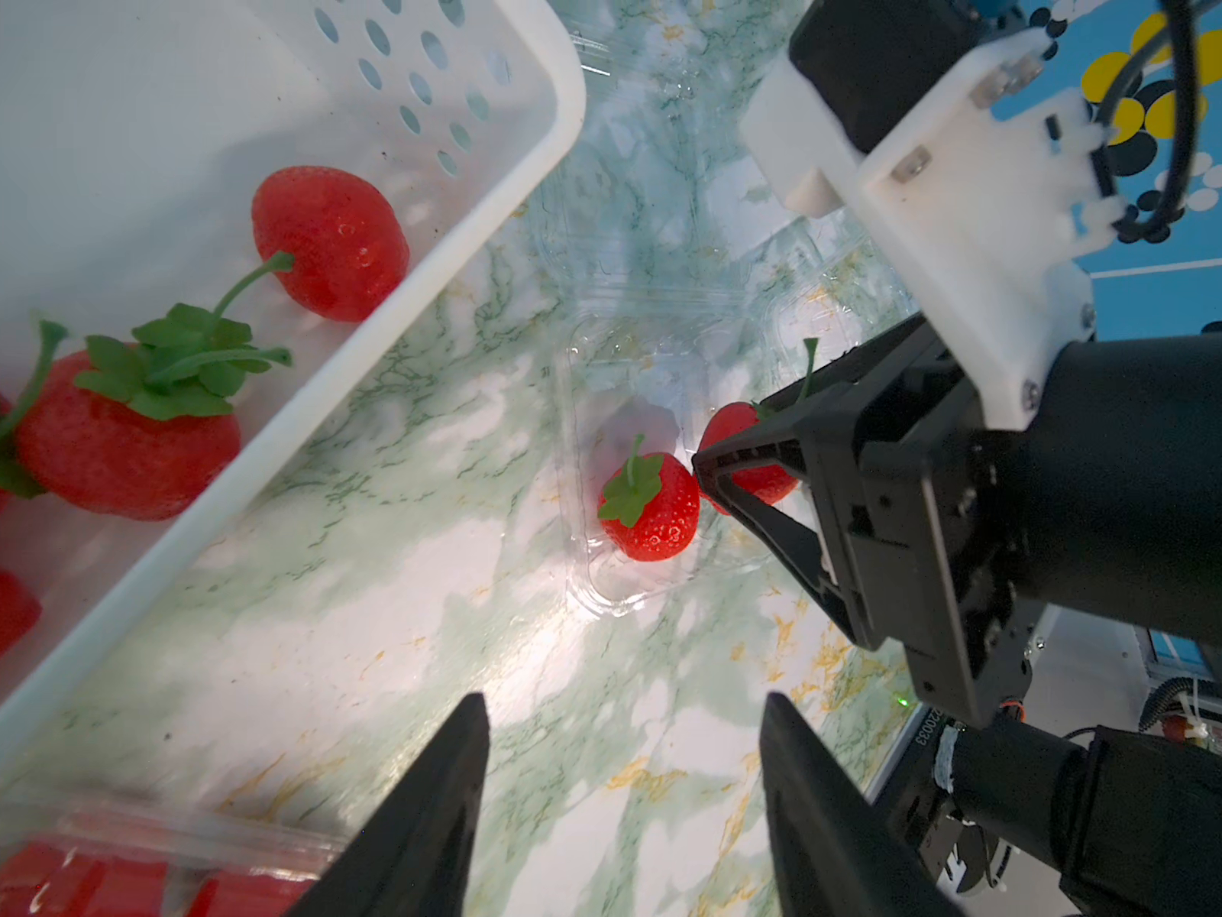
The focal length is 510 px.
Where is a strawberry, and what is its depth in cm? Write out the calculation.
Position in the image: (323, 215)
Edges: (282, 282), (375, 189)
Apparent size = sqrt((375 - 282)^2 + (282 - 189)^2) = 132 px
Real size ≈ 3.6 cm
Depth = focal length * real size / apparent size = 510 * 3.6 / 132 = 13.9 cm
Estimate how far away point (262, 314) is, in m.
0.155
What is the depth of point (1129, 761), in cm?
25.5
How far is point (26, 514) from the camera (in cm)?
12.9
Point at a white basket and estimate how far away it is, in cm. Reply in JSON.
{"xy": [73, 135], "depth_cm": 13.4}
